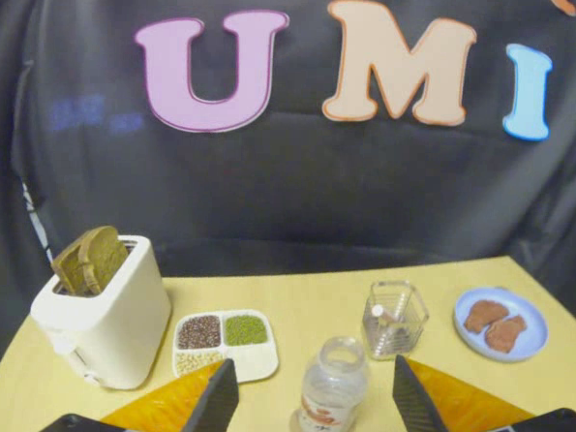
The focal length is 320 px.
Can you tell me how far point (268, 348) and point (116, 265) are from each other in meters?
0.253

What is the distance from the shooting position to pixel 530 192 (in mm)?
688

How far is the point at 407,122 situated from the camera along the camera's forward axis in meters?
0.621

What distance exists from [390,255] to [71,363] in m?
0.725

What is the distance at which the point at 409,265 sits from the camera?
0.769m

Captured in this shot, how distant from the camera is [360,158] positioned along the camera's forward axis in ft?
2.146

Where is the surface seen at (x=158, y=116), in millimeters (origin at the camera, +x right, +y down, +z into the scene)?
(-270, -237, 588)

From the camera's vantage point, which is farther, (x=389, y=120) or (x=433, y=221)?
(x=433, y=221)

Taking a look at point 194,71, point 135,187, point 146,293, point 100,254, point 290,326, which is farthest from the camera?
point 135,187

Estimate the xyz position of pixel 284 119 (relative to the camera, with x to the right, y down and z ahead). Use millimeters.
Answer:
(-11, -221, 610)

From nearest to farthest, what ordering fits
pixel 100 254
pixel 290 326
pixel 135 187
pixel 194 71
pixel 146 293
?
pixel 100 254
pixel 146 293
pixel 290 326
pixel 194 71
pixel 135 187

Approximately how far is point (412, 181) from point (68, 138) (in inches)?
31.50

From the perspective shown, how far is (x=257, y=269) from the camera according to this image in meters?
0.763

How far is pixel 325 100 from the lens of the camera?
1.949 feet

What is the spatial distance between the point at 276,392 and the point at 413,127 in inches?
24.79

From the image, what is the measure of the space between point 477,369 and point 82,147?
2.954 feet

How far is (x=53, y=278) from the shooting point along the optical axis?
0.326 m

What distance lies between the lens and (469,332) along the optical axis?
41.6 cm

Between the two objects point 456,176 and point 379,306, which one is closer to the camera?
point 379,306

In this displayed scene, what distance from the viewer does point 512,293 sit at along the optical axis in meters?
0.526

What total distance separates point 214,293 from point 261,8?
63.7 cm

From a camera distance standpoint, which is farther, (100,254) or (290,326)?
(290,326)

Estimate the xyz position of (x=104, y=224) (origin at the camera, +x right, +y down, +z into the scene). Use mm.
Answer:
(-439, 12, 666)
